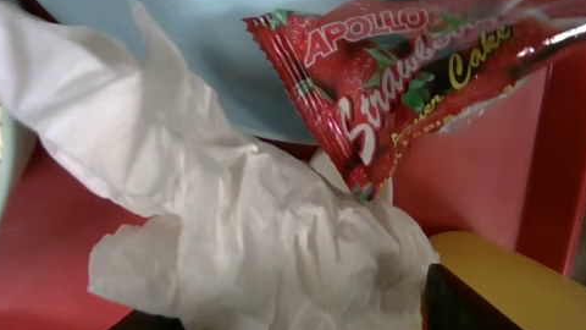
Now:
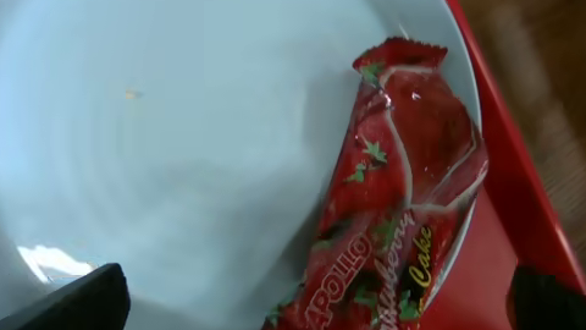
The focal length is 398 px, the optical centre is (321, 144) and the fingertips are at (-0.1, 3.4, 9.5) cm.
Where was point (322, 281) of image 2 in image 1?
[350, 18]
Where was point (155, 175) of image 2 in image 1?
out of view
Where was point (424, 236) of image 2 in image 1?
[497, 35]
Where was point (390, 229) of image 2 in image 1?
[459, 21]
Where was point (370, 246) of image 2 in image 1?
[425, 23]
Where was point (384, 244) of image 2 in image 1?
[441, 31]
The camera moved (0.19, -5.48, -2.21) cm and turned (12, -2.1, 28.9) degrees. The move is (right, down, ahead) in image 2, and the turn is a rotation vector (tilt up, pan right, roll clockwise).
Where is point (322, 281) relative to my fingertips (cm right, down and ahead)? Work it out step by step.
Match in image 1: (350, 18)
Lens distortion: small
Without the rotation = (350, 18) rotated by (-12, 2.1, -28.9) degrees = (321, 100)
Disparity in y = 100 - 281 = -181 px
Pixels from centre = 100 - 144 = -44 px
Depth = (focal length * move down - pixels from centre * move ahead) / disparity = (398 * (-5.48) - (-44) * (-2.21)) / (-181) = (-2181.04 - 97.24) / (-181) = -2278.28 / (-181) = 12.6 cm
Right of the camera = (x - centre x) * depth / focal length = (322 - 321) * 12.6 / 398 = 0.0 cm
Down from the camera = (y - centre y) * depth / focal length = (281 - 144) * 12.6 / 398 = 4.3 cm
Offset = (right, down, depth) - fingertips = (0.0, 4.3, 12.6) - (-0.1, 3.4, 9.5) = (0.1, 0.9, 3.1) cm
Between the fingers? no
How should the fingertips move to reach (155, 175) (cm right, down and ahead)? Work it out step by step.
Match in image 1: out of view, so can't triangulate
Depth ~ 13.6 cm
Right of the camera = (x - centre x) * depth / focal length = (155 - 321) * 13.6 / 398 = -5.7 cm
Down from the camera = (y - centre y) * depth / focal length = (175 - 144) * 13.6 / 398 = 1.1 cm
Offset = (right, down, depth) - fingertips = (-5.7, 1.1, 13.6) - (-0.1, 3.4, 9.5) = (-5.6, -2.3, 4.1) cm
Between the fingers? no
